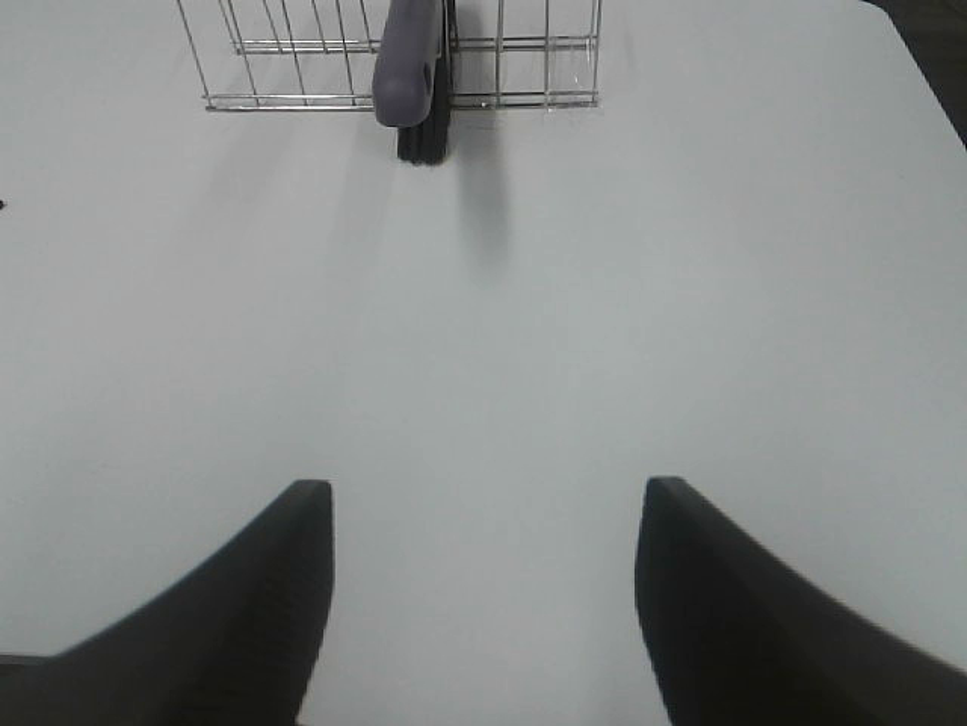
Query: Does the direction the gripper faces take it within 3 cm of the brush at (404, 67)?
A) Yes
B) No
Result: B
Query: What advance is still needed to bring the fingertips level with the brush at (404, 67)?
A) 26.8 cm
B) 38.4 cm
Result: A
